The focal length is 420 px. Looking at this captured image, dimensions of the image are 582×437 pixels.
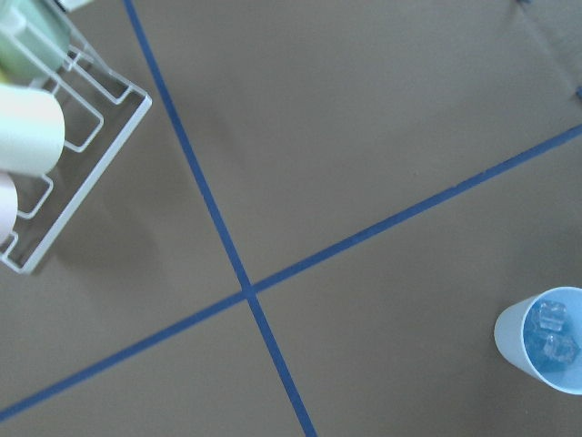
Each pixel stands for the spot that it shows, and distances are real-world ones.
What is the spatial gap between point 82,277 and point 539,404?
1.581 feet

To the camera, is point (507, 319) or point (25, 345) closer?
point (507, 319)

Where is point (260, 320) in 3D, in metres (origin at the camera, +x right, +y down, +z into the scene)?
(-0.032, 0.103, 0.437)

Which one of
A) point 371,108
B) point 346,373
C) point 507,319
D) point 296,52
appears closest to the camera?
point 507,319

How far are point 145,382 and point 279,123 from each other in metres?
0.32

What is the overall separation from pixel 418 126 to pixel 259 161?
18.7 centimetres

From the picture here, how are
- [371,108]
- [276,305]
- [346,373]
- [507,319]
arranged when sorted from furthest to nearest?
[371,108] → [276,305] → [346,373] → [507,319]

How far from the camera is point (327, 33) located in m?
0.54

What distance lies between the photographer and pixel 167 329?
1.464ft

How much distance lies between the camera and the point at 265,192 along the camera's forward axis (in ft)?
1.58

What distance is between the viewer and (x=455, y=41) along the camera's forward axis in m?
0.51

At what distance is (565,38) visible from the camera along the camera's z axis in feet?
1.63

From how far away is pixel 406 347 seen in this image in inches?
16.30

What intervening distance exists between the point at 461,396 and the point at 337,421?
118 millimetres

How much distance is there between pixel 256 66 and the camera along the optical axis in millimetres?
536

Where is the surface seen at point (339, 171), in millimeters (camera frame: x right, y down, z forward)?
(55, -56, 479)

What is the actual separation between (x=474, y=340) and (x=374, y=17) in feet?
1.32

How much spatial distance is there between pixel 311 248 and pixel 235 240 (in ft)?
0.28

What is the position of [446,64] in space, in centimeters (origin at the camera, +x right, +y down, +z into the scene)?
(18.6, -18.7, 50.5)

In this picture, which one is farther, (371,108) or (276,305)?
(371,108)

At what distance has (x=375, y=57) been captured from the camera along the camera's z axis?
20.43 inches

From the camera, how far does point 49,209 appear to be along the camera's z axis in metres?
0.50

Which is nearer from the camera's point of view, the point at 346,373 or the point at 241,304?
the point at 346,373
